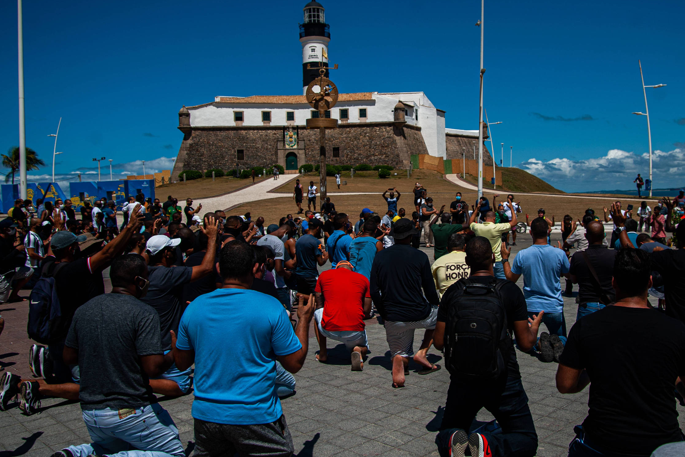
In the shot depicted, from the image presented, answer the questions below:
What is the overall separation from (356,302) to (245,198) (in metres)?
29.4

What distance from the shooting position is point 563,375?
114 inches

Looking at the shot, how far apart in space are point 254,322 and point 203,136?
59695 mm

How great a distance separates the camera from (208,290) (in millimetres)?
5718

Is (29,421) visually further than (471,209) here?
No

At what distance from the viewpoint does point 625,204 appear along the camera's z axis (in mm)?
28388

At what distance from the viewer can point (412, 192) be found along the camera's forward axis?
35.8 m

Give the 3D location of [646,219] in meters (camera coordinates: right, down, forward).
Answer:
(10.89, -0.32, 18.17)

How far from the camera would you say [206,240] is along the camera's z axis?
7873 mm

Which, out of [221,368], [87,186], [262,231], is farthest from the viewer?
[87,186]

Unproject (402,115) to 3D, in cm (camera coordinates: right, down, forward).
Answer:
(693, -1315, 5890)

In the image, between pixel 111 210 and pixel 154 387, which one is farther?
pixel 111 210

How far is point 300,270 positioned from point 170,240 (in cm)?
327

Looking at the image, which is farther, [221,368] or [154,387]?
[154,387]

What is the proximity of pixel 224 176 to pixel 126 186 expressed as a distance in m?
24.0

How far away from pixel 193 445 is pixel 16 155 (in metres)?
78.6

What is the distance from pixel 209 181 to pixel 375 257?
1868 inches

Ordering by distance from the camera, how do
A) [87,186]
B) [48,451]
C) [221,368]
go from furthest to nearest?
[87,186] > [48,451] > [221,368]

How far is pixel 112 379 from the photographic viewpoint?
10.3 feet

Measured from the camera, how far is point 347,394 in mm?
5260

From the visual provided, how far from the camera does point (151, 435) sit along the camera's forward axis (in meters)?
3.26

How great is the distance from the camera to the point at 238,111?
60336mm

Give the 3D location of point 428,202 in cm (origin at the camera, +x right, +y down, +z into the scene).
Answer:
(332, -99, 1949)
